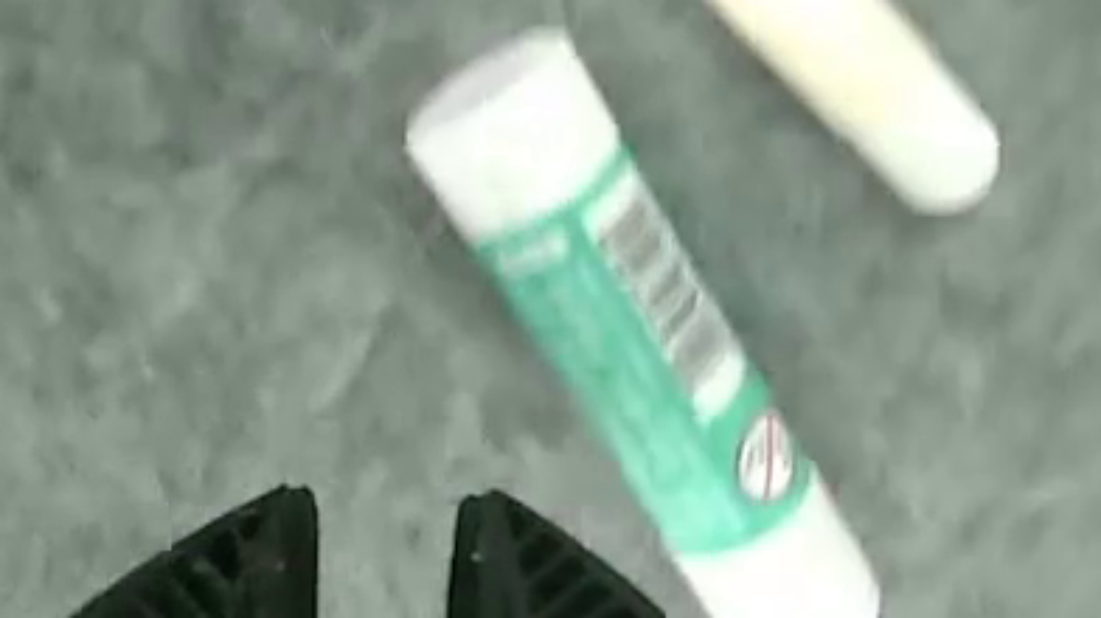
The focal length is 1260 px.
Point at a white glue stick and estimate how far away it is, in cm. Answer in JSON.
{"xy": [523, 158], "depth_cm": 13.1}
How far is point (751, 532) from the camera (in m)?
0.15
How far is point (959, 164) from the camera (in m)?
0.14
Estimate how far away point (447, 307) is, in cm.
15.4
